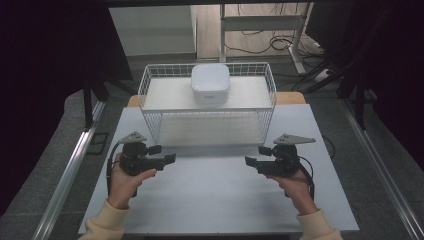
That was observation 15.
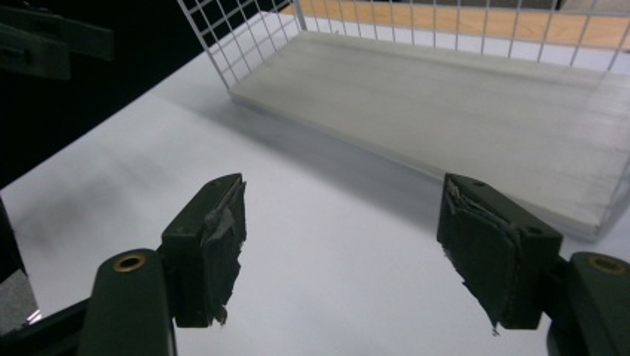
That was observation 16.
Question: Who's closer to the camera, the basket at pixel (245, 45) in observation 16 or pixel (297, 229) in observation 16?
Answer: pixel (297, 229) in observation 16

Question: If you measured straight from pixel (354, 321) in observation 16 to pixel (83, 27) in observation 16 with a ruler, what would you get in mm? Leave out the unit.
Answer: 299

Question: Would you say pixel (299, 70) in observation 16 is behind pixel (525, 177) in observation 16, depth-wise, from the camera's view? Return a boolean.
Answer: True

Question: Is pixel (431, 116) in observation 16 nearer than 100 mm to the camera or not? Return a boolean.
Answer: False

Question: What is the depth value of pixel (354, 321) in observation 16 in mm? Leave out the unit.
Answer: 207

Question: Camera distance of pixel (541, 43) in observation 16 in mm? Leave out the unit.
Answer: 291

